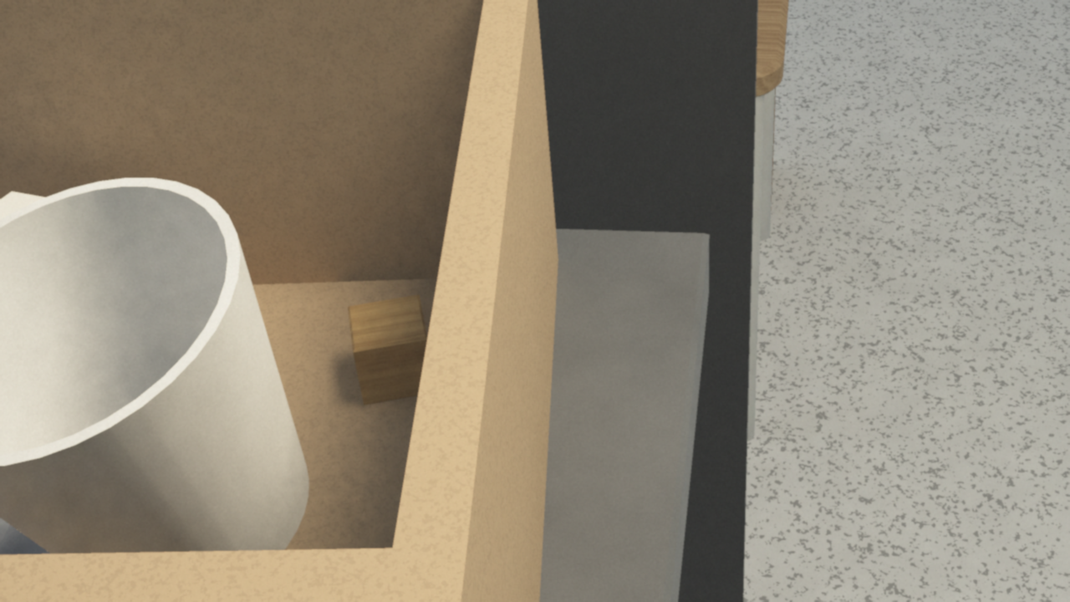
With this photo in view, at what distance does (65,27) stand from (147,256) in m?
0.130

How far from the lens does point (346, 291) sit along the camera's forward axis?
0.500m

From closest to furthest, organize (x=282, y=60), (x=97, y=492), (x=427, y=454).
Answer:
(x=427, y=454)
(x=97, y=492)
(x=282, y=60)

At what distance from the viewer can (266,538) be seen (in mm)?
346

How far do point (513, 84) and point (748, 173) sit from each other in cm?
43.9

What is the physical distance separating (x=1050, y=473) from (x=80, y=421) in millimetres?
1284

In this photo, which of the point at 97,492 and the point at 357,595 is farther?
the point at 97,492

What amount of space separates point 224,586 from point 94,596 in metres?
0.023

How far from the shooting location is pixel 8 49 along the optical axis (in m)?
0.452

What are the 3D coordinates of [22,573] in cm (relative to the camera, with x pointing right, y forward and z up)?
(-9.1, 24.7, -4.8)

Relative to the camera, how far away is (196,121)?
0.466 meters

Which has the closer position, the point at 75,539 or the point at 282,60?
the point at 75,539

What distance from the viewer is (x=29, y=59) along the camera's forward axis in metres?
0.454

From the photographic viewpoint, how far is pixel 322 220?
1.603 ft

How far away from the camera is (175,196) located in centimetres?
33.6

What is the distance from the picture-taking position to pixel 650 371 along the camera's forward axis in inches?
18.03

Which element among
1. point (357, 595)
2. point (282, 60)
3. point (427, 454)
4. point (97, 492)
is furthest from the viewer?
point (282, 60)

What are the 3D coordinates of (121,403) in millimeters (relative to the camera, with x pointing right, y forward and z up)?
(-112, 377, -28)

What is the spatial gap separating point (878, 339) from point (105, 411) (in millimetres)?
1379

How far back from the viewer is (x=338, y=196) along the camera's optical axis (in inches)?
18.97

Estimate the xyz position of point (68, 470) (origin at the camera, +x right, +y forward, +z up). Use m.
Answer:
(-0.097, 0.290, -0.035)

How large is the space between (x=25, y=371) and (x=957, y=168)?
5.684 ft

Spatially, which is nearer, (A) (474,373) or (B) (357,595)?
(B) (357,595)
